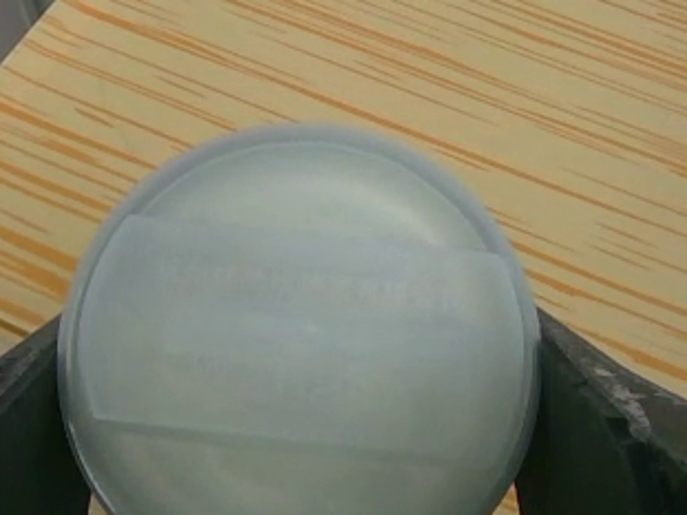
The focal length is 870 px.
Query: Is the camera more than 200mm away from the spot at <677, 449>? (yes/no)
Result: No
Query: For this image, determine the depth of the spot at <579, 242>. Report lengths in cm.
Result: ~31.8cm
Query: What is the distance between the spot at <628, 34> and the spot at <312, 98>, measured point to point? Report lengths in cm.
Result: ~14.5cm
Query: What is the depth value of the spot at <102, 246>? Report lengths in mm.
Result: ~119mm
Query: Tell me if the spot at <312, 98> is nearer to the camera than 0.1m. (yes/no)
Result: No
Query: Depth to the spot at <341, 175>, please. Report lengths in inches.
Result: ~4.9in
